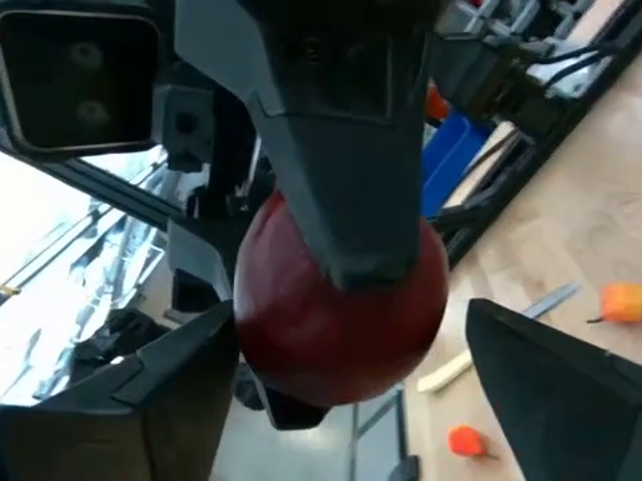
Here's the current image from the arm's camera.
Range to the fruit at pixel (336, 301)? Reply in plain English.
The distance between the lens and the fruit at pixel (336, 301) is 7.6 centimetres.
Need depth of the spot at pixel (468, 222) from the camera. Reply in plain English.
The depth at the spot at pixel (468, 222) is 56.6 centimetres.
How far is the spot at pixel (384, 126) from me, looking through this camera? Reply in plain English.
Along the camera's viewing axis, the spot at pixel (384, 126) is 8.2 centimetres out.
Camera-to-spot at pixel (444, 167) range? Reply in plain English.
Looking through the camera, the spot at pixel (444, 167) is about 212.1 centimetres away.
